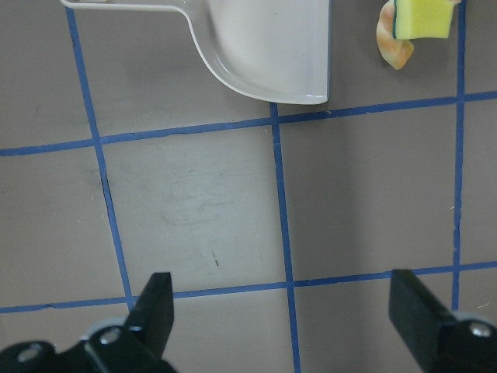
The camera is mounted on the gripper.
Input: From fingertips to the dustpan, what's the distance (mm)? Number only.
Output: 356
